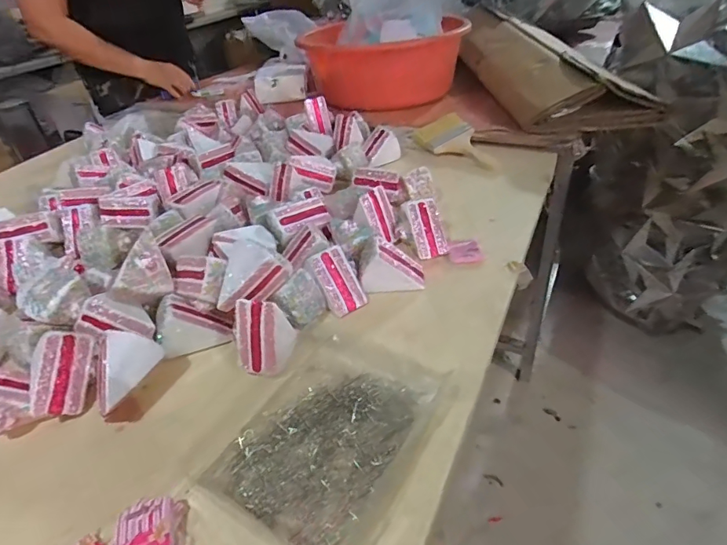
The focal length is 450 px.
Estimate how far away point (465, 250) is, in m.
0.68
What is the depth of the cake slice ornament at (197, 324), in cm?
55.1
